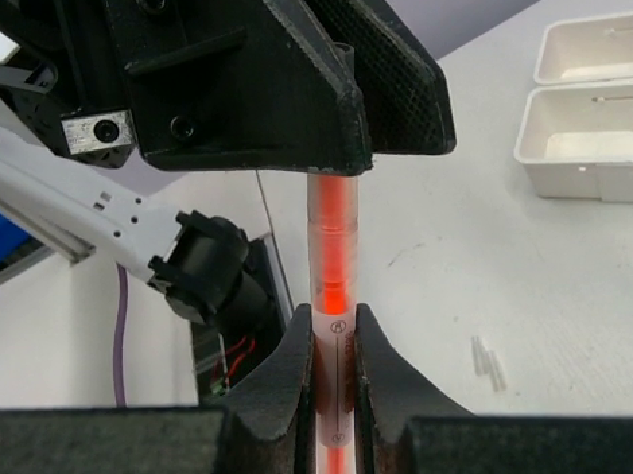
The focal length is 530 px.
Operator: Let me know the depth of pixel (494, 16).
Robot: 0.72 m
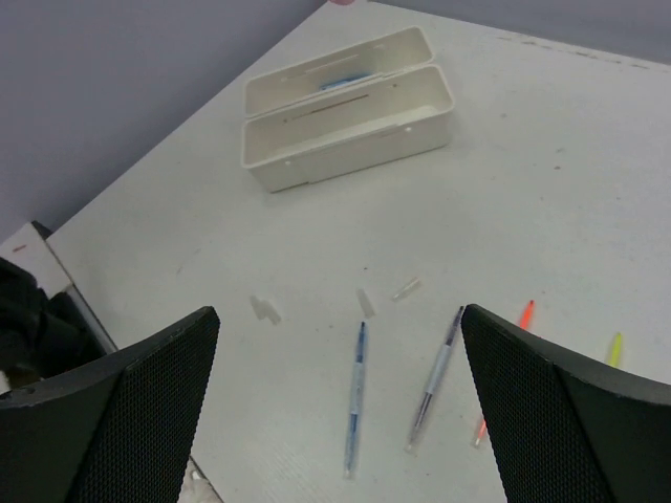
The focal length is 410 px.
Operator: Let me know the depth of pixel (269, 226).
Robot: 0.53 m
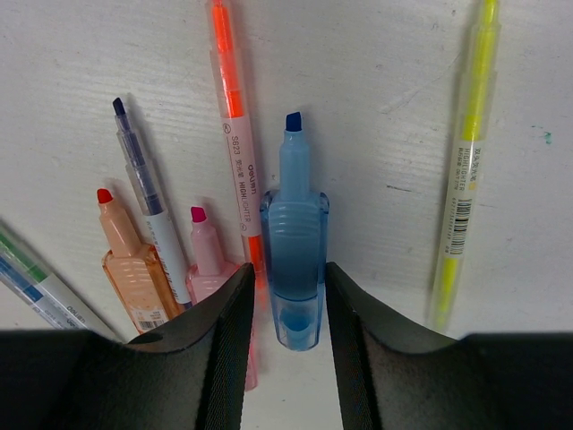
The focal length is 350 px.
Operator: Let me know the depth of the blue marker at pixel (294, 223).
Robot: 0.13 m
